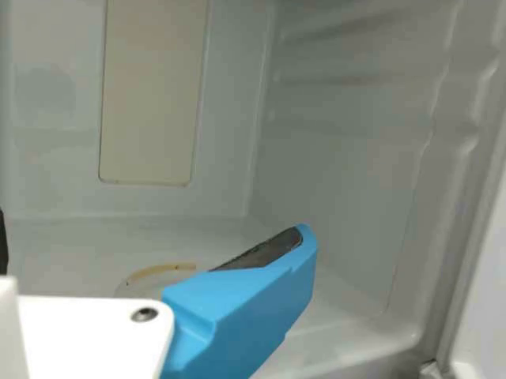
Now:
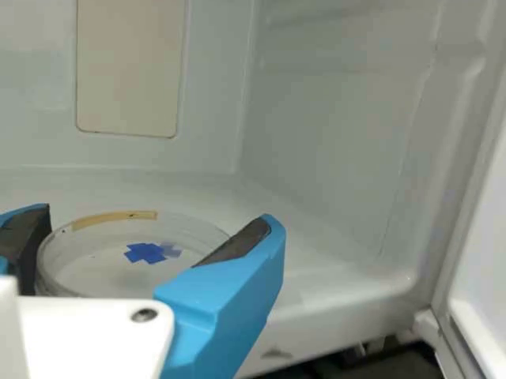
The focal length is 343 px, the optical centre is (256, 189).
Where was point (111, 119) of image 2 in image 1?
[130, 168]
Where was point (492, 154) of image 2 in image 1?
[486, 226]
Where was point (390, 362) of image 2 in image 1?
out of view
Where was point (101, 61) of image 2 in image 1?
[124, 116]
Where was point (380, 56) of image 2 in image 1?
[382, 124]
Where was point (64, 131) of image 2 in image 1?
[87, 180]
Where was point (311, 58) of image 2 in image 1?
[318, 117]
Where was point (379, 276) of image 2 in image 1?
[385, 332]
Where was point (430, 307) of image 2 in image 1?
[434, 361]
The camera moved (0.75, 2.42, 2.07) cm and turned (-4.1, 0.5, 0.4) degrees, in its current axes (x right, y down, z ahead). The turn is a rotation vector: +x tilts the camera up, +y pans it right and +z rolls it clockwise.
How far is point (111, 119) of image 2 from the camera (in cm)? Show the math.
Match in image 1: (130, 168)
Lens distortion: small
Corrected for the turn = (130, 168) rotated by (4.1, -0.5, -0.4) degrees = (125, 144)
Parallax in y = 144 - 119 = 25 px
Pixels from centre = 144 - 189 = -45 px
Depth = (focal length * move down - pixels from centre * move ahead) / parallax = (343 * 2.42 - (-45) * 2.07) / 25 = (830.06 - (-93.15)) / 25 = 923.21 / 25 = 36.9 cm
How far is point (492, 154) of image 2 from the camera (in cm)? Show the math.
Match in image 1: (486, 226)
Lens distortion: small
Corrected for the turn = (486, 226) rotated by (4.1, -0.5, -0.4) degrees = (481, 200)
Parallax in y = 200 - 154 = 46 px
Pixels from centre = 200 - 189 = 11 px
Depth = (focal length * move down - pixels from centre * move ahead) / parallax = (343 * 2.42 - 11 * 2.07) / 46 = (830.06 - 22.77) / 46 = 807.29 / 46 = 17.5 cm
